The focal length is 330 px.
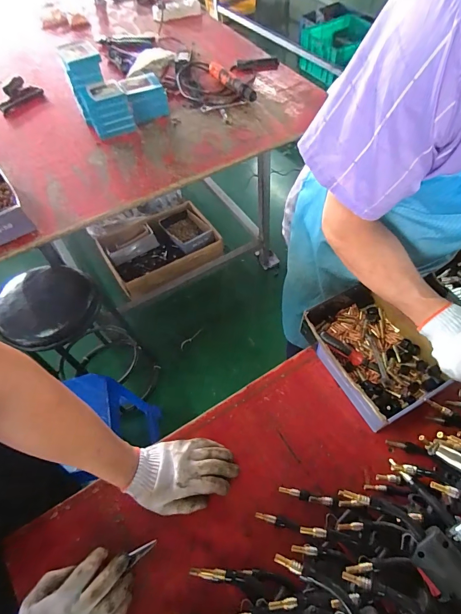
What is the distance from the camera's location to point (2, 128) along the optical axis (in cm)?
128.3

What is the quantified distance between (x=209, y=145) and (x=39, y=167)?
50.1 centimetres

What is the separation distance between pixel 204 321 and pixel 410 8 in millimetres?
1469

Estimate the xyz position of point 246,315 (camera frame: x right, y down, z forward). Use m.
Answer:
(0.094, 0.068, 1.708)

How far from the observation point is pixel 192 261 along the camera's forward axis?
1.813 m

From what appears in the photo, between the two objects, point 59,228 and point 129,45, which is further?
point 129,45

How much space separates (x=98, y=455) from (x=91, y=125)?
1.083m

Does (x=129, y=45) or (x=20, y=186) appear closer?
(x=20, y=186)

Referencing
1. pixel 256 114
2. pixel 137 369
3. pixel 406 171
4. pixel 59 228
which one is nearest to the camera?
pixel 406 171

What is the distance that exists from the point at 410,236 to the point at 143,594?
69.0cm

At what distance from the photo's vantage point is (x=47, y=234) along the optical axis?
36.75 inches

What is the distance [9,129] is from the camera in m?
1.263

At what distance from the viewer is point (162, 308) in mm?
1723

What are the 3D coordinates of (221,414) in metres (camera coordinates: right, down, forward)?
(-0.014, 0.208, 0.593)

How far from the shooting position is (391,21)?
32.4 cm

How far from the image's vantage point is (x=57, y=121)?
1231 mm

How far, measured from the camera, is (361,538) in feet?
1.316

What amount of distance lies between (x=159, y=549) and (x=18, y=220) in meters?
0.823

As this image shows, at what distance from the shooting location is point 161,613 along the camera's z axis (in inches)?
16.40

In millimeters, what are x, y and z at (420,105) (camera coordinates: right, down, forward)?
(175, -176, 321)

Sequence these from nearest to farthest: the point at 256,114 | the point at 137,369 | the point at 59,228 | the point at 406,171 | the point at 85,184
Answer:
the point at 406,171 < the point at 59,228 < the point at 85,184 < the point at 256,114 < the point at 137,369

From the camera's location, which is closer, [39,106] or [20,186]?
[20,186]

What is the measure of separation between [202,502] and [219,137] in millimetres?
1053
